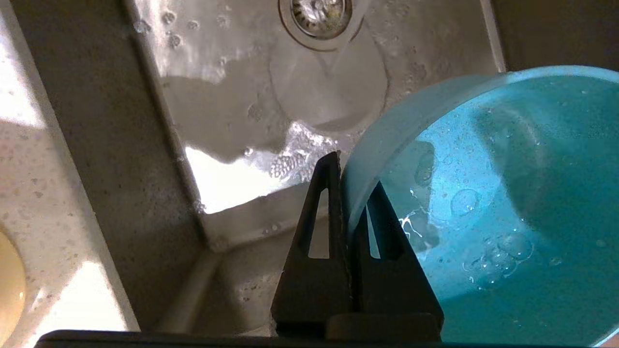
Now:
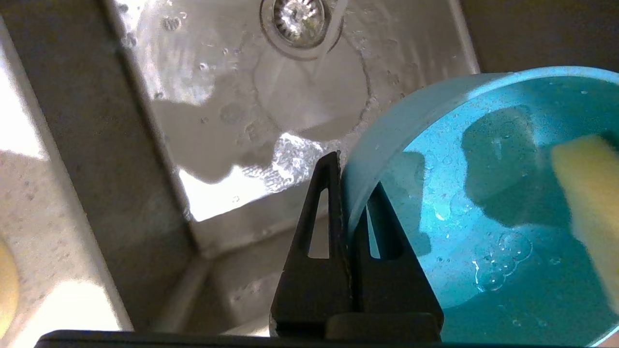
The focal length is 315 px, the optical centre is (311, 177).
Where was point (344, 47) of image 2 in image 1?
[364, 39]
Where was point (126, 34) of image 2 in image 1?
[140, 18]
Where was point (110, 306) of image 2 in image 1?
[118, 307]
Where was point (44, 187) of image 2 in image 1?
[52, 185]
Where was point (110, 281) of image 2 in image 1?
[119, 281]
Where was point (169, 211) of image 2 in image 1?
[179, 204]
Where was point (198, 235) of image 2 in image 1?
[208, 228]
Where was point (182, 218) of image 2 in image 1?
[192, 210]
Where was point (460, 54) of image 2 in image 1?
[486, 50]
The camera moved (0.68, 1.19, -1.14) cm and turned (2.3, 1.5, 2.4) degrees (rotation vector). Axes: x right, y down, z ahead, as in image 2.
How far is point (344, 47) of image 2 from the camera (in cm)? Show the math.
Same point in image 1: (364, 39)
Lens distortion: small
Corrected for the turn = (364, 39) rotated by (-2.3, -1.5, -2.4) degrees = (349, 52)
Shift in x = 349 - 344 = 5 px, too small to triangulate
Estimated depth: about 45.5 cm
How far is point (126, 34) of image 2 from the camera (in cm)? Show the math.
Same point in image 1: (140, 18)
Lens distortion: small
Corrected for the turn = (140, 18) rotated by (-2.3, -1.5, -2.4) degrees = (126, 39)
Shift in y = 39 - 34 = 5 px, too small to triangulate
Estimated depth: about 39.2 cm
